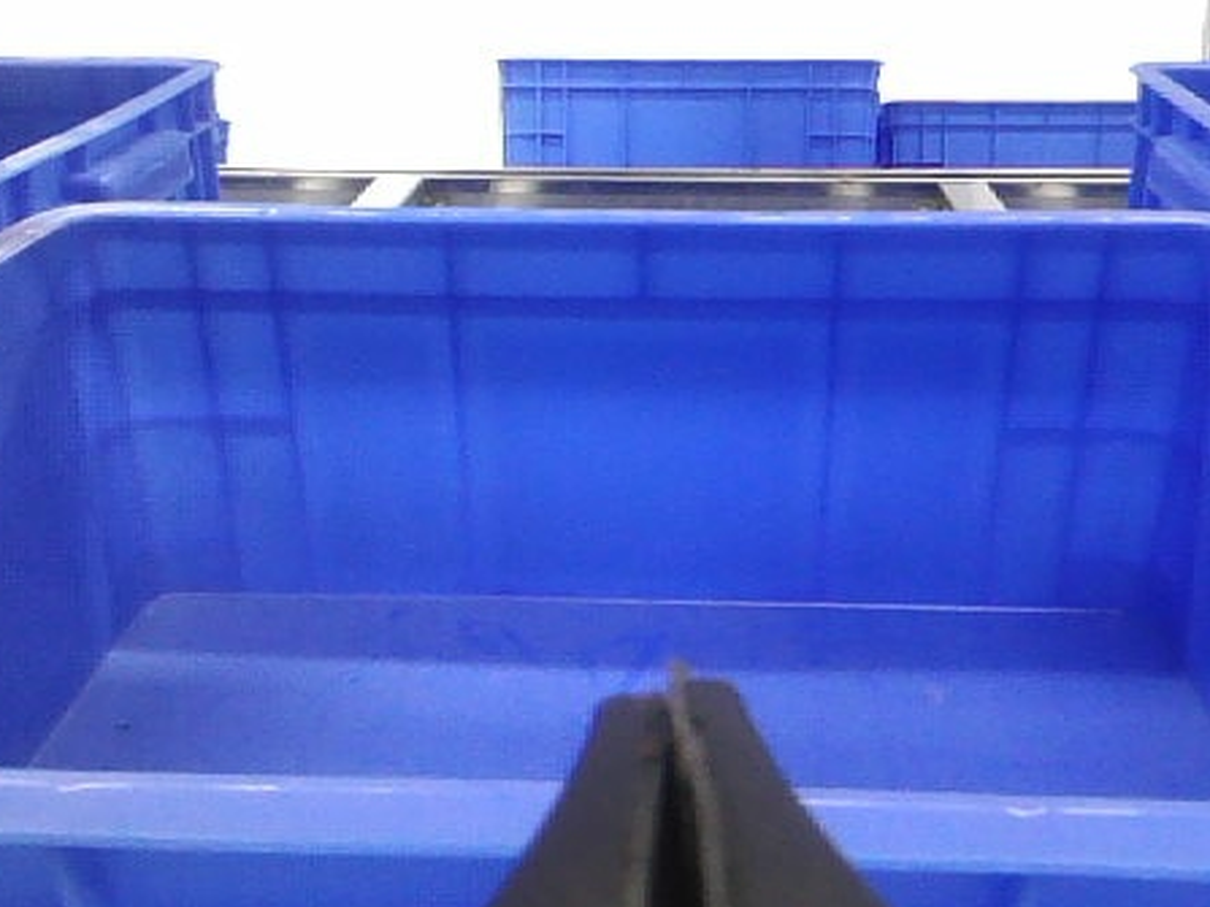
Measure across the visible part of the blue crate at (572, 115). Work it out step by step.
Actual size ≈ 42.1 cm
Opposite edges: (504, 113), (875, 113)
Apparent size = 875 - 504 = 371 px
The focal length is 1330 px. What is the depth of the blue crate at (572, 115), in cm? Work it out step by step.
Depth = focal length * actual size / apparent size = 1330 * 42.1 / 371 = 150.9 cm
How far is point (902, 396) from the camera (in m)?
0.494
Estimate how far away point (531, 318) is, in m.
0.487
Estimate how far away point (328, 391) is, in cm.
50.1
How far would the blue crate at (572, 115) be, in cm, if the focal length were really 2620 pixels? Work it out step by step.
Depth = focal length * actual size / apparent size = 2620 * 42.1 / 371 = 297.3 cm
